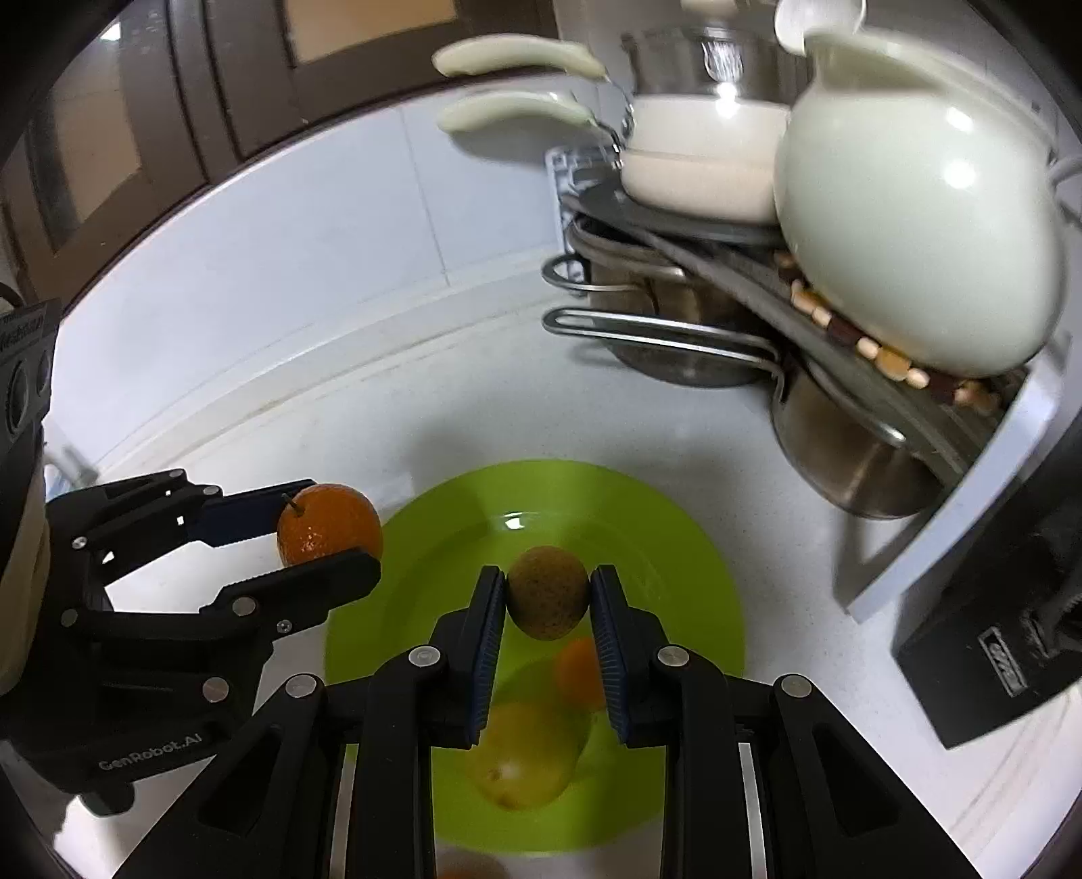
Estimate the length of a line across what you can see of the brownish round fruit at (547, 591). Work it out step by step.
Actual span ≈ 2.8 cm
Edges: (546, 545), (549, 640)
Span in pixels = √((549 - 546)² + (640 - 545)²) = 95 px
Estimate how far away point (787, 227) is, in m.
0.144
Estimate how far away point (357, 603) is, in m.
0.213
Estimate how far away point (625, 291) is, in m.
0.265
